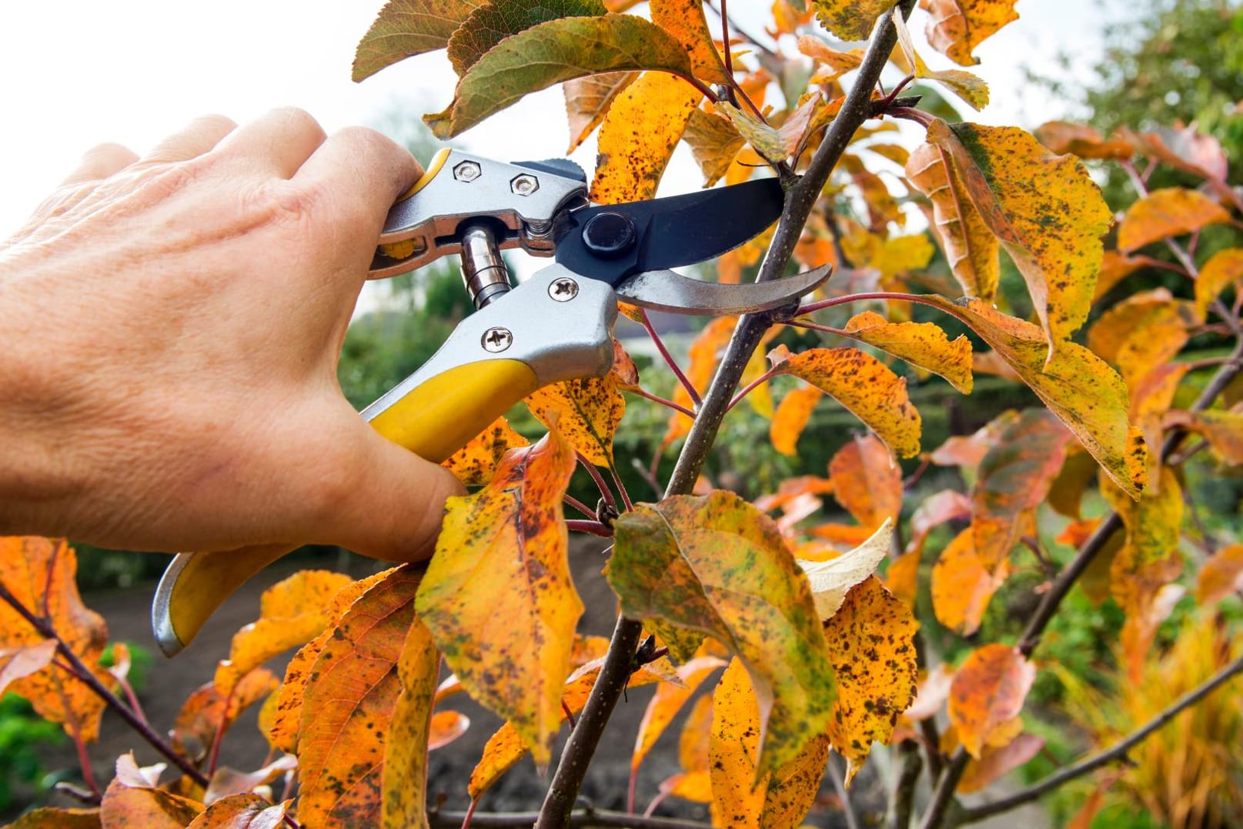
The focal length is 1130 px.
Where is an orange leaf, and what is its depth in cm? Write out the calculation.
Location: (509, 590)
Edges: (512, 451), (537, 762)
Apparent size = √((537 - 512)² + (762 - 451)²) = 312 px
Actual size ≈ 6.5 cm
Depth = focal length · actual size / apparent size = 1130 · 6.5 / 312 = 23.5 cm
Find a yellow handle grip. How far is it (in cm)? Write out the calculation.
Location: (405, 426)
Edges: (152, 624), (525, 363)
Apparent size = √((525 - 152)² + (624 - 363)²) = 455 px
Actual size ≈ 11.1 cm
Depth = focal length · actual size / apparent size = 1130 · 11.1 / 455 = 27.6 cm
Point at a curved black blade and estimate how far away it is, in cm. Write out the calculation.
Location: (673, 228)
Edges: (556, 256), (784, 202)
Apparent size = √((784 - 556)² + (256 - 202)²) = 234 px
Actual size ≈ 6.6 cm
Depth = focal length · actual size / apparent size = 1130 · 6.6 / 234 = 31.9 cm
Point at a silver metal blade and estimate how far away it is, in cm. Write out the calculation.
Location: (715, 292)
Edges: (618, 295), (826, 280)
Apparent size = √((826 - 618)² + (295 - 280)²) = 209 px
Actual size ≈ 5.7 cm
Depth = focal length · actual size / apparent size = 1130 · 5.7 / 209 = 30.8 cm
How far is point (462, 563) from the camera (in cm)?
24.1
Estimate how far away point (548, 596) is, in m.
0.232
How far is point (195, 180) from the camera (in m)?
0.277
